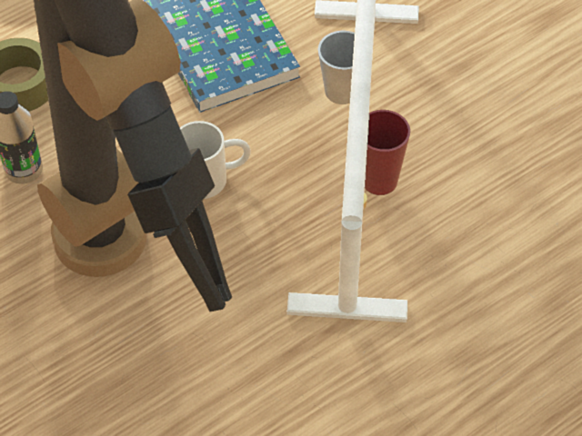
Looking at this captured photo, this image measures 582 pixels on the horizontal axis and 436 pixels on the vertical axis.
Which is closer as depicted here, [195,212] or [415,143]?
[195,212]

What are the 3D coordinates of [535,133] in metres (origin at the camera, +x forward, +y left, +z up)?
(2.140, -0.357, 0.124)

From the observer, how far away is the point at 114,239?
198.4 cm

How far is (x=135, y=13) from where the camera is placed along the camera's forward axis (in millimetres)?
1623

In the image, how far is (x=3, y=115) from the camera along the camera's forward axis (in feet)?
6.52

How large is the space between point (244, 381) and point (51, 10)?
586mm

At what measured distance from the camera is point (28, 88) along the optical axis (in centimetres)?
212.9

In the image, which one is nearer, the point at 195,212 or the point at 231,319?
the point at 195,212

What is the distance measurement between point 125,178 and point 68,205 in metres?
0.08

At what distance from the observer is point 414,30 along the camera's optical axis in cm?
225.6

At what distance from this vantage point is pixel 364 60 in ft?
6.33

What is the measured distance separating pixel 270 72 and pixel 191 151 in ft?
1.57

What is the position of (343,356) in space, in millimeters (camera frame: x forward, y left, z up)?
(1926, -69, -183)

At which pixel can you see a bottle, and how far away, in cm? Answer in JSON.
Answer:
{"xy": [18, 142], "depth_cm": 201.4}

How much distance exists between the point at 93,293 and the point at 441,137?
55.6 centimetres

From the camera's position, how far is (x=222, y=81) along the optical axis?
85.25 inches

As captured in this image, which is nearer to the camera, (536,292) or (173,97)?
(536,292)

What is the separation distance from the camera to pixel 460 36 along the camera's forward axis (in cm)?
224.9
